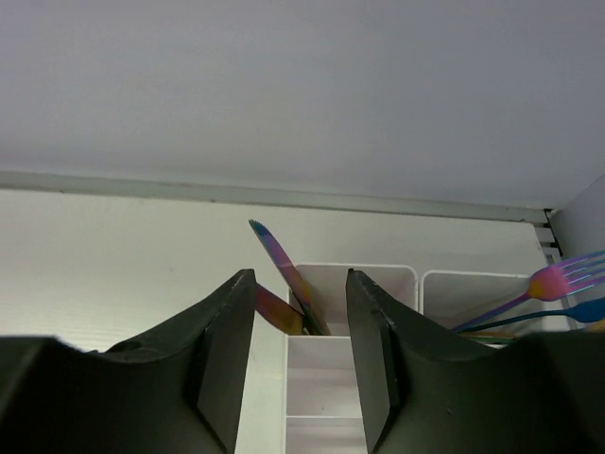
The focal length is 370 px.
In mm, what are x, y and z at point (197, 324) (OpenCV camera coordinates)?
(-24, 23, 87)

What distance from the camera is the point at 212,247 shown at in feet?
1.377

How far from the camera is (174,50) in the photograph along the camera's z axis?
321 mm

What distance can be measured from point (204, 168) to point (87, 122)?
5.20 inches

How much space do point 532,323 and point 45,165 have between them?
53.9 centimetres

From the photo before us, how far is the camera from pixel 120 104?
0.372m

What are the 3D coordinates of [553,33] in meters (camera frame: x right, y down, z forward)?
(0.206, -0.155, 0.298)

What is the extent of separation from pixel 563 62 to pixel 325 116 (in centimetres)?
21.3

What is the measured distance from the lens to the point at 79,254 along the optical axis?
0.403 meters

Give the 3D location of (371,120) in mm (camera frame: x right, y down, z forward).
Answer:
(74, -107, 381)

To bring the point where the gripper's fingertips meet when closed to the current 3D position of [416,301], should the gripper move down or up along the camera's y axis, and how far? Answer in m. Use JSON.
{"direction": "down", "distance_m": 0.035}

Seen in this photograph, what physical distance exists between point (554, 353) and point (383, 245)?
1.352ft

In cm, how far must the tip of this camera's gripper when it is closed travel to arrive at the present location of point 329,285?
14.8

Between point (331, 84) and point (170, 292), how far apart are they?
0.263 metres

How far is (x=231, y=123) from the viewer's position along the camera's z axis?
390 millimetres

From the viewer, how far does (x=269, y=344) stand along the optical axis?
1.211ft

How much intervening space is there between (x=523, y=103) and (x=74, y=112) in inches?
17.75

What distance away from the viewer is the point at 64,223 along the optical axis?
421 millimetres

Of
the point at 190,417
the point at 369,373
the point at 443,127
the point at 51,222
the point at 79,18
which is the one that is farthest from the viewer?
the point at 51,222

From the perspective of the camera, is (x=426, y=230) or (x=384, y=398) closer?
(x=384, y=398)

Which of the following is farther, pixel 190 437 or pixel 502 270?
pixel 502 270

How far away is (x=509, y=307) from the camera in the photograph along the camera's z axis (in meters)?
0.286

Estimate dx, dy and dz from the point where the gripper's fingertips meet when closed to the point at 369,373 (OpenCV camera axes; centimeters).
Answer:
(1.8, 1.7, -5.5)

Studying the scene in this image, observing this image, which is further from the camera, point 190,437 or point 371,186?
point 371,186

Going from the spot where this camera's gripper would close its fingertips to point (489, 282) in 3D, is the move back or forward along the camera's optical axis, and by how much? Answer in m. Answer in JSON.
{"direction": "forward", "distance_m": 0.133}

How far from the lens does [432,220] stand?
46.1 cm

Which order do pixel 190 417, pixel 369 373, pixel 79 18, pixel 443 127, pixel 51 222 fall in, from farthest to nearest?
pixel 51 222
pixel 443 127
pixel 79 18
pixel 369 373
pixel 190 417
